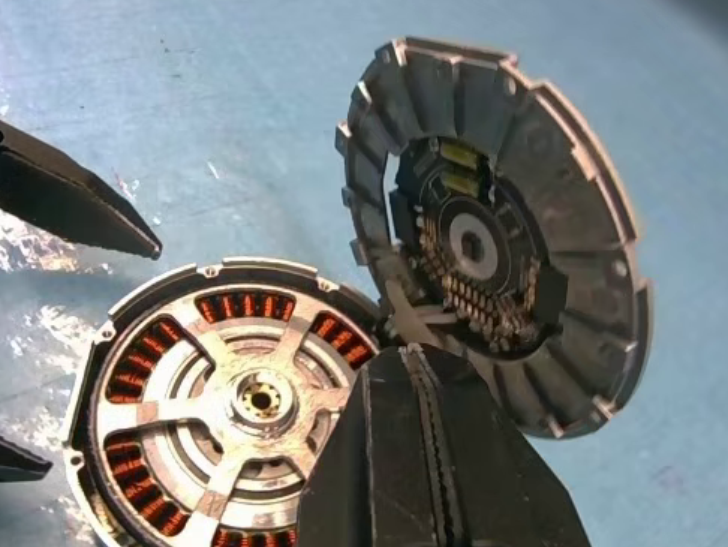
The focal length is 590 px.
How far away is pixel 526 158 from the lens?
0.363 ft

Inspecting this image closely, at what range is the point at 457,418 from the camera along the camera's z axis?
7.6cm

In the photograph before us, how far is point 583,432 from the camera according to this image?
12.1 centimetres

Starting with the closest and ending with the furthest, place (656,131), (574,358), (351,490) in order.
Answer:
1. (351,490)
2. (574,358)
3. (656,131)

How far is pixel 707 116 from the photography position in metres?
0.380

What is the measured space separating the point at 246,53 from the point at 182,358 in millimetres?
191

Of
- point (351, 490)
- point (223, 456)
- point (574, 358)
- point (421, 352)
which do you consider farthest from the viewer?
point (223, 456)

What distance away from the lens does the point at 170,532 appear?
138 mm

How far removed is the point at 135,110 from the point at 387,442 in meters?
0.232

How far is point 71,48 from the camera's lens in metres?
0.270

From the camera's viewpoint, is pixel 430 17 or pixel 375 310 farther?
pixel 430 17

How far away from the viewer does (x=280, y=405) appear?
0.525 feet

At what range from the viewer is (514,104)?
10.8cm

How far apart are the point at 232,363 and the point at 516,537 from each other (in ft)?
0.384

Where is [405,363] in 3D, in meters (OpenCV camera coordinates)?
(0.006, 0.014, 0.091)

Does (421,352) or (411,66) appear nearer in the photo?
(421,352)

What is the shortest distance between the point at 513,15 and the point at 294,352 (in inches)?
12.36

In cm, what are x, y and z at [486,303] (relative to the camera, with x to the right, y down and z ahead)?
(2.9, 0.8, 14.3)

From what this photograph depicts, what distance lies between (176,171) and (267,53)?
96 mm

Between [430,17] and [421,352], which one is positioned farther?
[430,17]

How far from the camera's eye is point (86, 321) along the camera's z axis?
0.197 metres

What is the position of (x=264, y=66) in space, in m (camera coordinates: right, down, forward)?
(-0.050, -0.102, 0.297)

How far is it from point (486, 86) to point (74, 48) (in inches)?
9.16
